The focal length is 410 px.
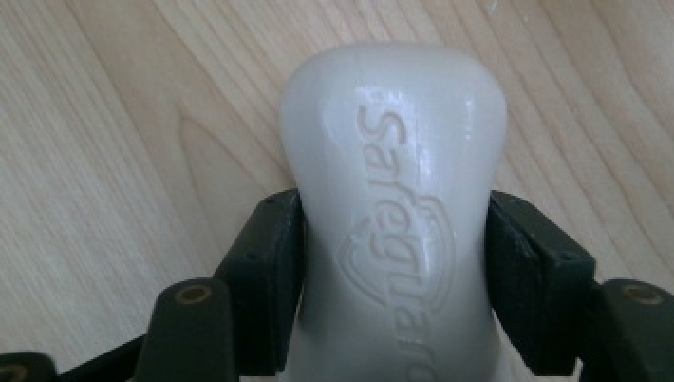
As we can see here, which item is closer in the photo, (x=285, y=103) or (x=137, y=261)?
(x=285, y=103)

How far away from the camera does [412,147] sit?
7.5 cm

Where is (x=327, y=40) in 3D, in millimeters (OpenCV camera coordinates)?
(-2, -41, 113)

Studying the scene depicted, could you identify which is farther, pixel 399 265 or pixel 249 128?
pixel 249 128

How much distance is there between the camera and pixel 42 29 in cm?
11.5

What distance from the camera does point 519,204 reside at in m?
0.09

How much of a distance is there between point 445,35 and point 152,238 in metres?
0.10

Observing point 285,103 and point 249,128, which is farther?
point 249,128

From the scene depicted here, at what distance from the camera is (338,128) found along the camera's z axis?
77mm

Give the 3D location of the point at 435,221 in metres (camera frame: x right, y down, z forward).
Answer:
(0.018, 0.006, 0.075)

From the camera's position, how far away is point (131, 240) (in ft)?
0.36

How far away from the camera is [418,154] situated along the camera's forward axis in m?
0.07

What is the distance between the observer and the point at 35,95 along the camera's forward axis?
114mm

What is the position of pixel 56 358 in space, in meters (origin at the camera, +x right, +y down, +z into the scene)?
(-0.073, 0.043, 0.109)

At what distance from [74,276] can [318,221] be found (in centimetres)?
7.3

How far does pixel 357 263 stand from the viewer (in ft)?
0.25

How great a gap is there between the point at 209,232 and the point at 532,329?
8.0cm

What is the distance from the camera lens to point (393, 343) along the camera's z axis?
0.239ft

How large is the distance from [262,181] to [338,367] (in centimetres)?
5.4

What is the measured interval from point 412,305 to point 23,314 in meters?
0.10

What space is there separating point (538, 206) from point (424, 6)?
6.3cm
